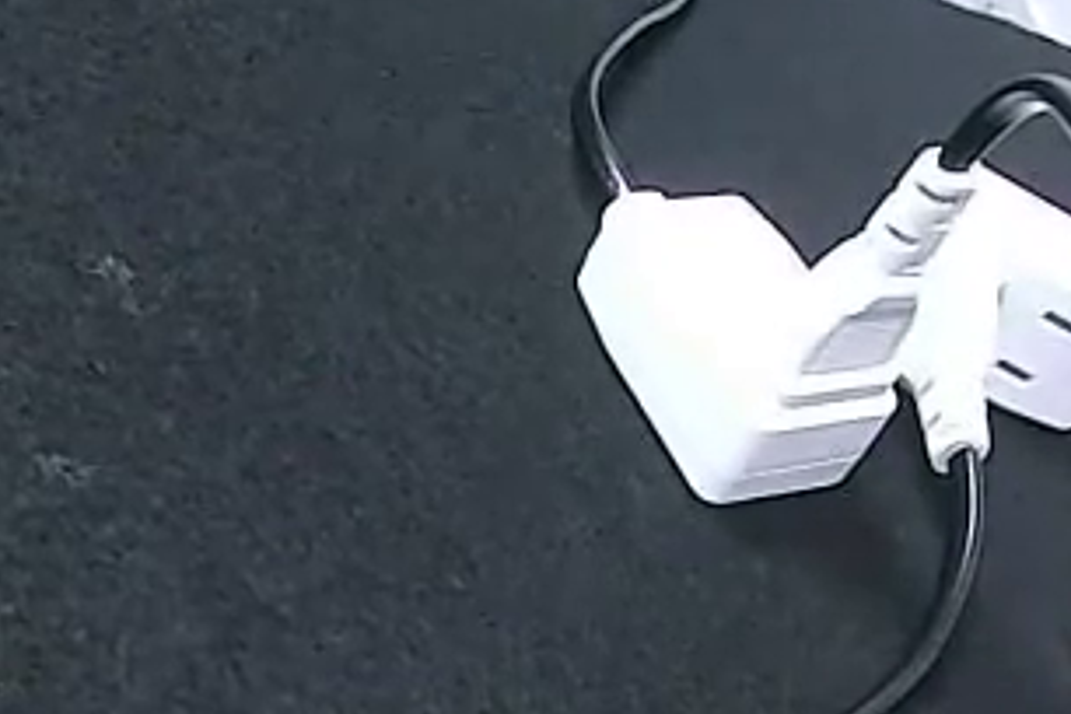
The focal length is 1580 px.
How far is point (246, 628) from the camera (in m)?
0.194
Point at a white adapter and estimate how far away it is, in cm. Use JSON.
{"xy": [757, 358], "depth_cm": 22.6}
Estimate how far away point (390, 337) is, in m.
0.236
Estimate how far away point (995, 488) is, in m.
0.264
